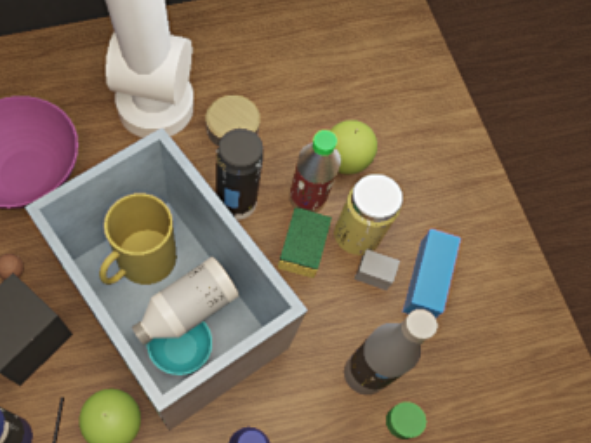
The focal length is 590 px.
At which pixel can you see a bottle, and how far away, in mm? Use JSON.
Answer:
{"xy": [388, 353], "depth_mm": 668}

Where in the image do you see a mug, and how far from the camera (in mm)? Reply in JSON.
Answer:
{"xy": [139, 233], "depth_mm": 864}

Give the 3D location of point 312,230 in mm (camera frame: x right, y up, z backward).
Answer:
(22, -14, -868)

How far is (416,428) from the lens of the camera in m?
0.771

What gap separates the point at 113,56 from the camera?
840mm

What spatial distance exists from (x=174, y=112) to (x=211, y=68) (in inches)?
5.21

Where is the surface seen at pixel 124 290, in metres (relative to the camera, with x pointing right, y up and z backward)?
(-0.246, -0.099, -0.824)

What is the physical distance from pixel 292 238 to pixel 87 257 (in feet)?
0.991

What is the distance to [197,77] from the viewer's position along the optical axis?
1014mm

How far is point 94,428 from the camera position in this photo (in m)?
0.672

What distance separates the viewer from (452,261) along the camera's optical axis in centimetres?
86.8

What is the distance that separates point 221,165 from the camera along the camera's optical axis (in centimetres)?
78.6

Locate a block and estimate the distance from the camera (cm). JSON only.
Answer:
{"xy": [376, 270], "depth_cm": 85.8}

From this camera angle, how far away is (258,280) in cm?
72.4

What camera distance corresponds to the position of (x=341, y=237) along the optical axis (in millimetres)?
877
